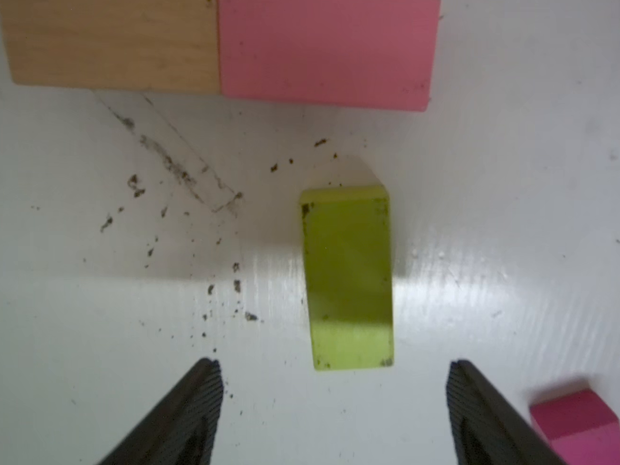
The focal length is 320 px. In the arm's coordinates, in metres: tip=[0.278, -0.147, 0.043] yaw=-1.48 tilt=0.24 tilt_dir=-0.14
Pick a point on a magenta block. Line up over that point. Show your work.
Magenta block: pixel (576, 423)
Where the gripper would land: (334, 340)
Gap right in the picture ≈ 0.098 m
Gap up in the picture ≈ -0.043 m
Picture right, in the arm's axes = (cos(yaw), sin(yaw)) = (cos(-1.48), sin(-1.48)) = (0.091, -0.996)
Picture up, in the arm's axes = (-sin(yaw), cos(yaw)) = (0.996, 0.091)
Move = gap right · picture right + gap up · picture up = 0.098 · (0.091, -0.996) + (-0.043) · (0.996, 0.091) = (-0.034, -0.102) m
Goal = tip + move = (0.278, -0.147) + (-0.034, -0.102) = (0.244, -0.249) m
Length of the move = √((-0.034)² + (-0.102)²) = 0.108 m
Lined up to begin with (within 0.02 m)? 0.108 ≥ 0.02, so no
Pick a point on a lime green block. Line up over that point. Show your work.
Lime green block: pixel (345, 215)
Where the gripper would land: (334, 340)
Gap right in the picture ≈ 0.004 m
Gap up in the picture ≈ 0.042 m
Picture right, in the arm's axes = (cos(yaw), sin(yaw)) = (cos(-1.48), sin(-1.48)) = (0.091, -0.996)
Picture up, in the arm's axes = (-sin(yaw), cos(yaw)) = (0.996, 0.091)
Move = gap right · picture right + gap up · picture up = 0.004 · (0.091, -0.996) + 0.042 · (0.996, 0.091) = (0.042, 0.000) m
Goal = tip + move = (0.278, -0.147) + (0.042, 0.000) = (0.320, -0.147) m
Length of the move = √(0.042² + 0.000²) = 0.042 m
Lined up to begin with (within 0.02 m)? 0.042 ≥ 0.02, so no
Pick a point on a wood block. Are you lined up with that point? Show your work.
Wood block: pixel (98, 27)
Where the gripper would land: (334, 340)
Gap right in the picture ≈ -0.064 m
Gap up in the picture ≈ 0.093 m
Picture right, in the arm's axes = (cos(yaw), sin(yaw)) = (cos(-1.48), sin(-1.48)) = (0.091, -0.996)
Picture up, in the arm's axes = (-sin(yaw), cos(yaw)) = (0.996, 0.091)
Move = gap right · picture right + gap up · picture up = -0.064 · (0.091, -0.996) + 0.093 · (0.996, 0.091) = (0.087, 0.072) m
Goal = tip + move = (0.278, -0.147) + (0.087, 0.072) = (0.365, -0.075) m
Length of the move = √(0.087² + 0.072²) = 0.113 m
Lined up (within 0.02 m)? 0.113 ≥ 0.02, so no
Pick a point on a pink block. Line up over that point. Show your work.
Pink block: pixel (313, 45)
Where the gripper would land: (334, 340)
Gap right in the picture ≈ -0.005 m
Gap up in the picture ≈ 0.088 m
Picture right, in the arm's axes = (cos(yaw), sin(yaw)) = (cos(-1.48), sin(-1.48)) = (0.091, -0.996)
Picture up, in the arm's axes = (-sin(yaw), cos(yaw)) = (0.996, 0.091)
Move = gap right · picture right + gap up · picture up = -0.005 · (0.091, -0.996) + 0.088 · (0.996, 0.091) = (0.087, 0.013) m
Goal = tip + move = (0.278, -0.147) + (0.087, 0.013) = (0.365, -0.134) m
Length of the move = √(0.087² + 0.013²) = 0.088 m
Lined up to begin with (within 0.02 m)? 0.088 ≥ 0.02, so no
